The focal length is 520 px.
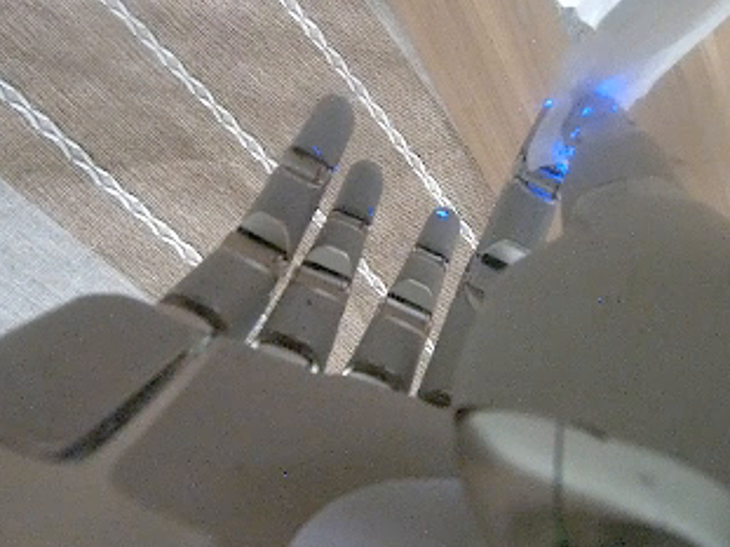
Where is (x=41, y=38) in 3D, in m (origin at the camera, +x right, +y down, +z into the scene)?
(-0.256, -0.174, 0.437)

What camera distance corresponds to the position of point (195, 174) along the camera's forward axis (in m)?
0.487

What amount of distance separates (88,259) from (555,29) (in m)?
0.422

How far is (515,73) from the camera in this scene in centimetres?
34.9

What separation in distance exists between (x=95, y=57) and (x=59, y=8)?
3.9cm

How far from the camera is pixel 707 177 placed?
0.235 m

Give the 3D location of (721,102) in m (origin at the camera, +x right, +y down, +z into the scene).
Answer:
(0.146, -0.065, 0.199)

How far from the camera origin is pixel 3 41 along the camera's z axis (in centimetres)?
43.3

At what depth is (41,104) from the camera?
0.449 meters

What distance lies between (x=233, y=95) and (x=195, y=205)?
99mm

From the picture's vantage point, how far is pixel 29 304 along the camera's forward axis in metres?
0.488

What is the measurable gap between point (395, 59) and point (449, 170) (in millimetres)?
117

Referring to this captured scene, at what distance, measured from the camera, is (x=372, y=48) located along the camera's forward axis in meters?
0.489

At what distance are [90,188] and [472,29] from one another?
1.124ft

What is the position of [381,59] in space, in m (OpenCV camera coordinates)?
(0.018, -0.189, 0.494)

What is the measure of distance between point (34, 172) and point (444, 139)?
0.367 metres

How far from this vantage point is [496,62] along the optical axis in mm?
361

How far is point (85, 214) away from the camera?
18.76 inches
